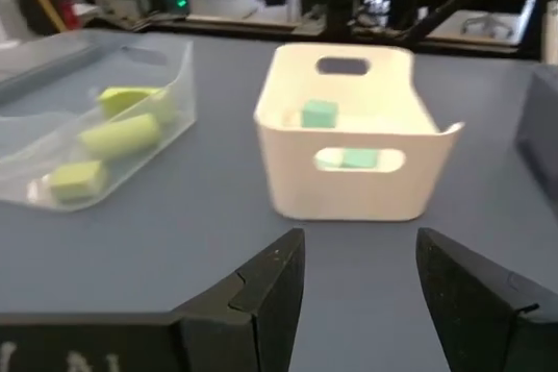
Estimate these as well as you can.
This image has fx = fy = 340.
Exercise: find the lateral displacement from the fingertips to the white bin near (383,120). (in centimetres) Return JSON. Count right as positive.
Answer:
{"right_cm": 5.1}
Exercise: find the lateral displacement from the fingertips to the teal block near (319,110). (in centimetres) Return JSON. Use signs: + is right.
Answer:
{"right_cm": -2.2}
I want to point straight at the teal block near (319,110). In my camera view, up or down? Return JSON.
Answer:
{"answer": "up"}
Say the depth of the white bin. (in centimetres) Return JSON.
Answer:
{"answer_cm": 38.9}
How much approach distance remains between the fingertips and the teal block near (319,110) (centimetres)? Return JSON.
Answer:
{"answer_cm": 24.8}
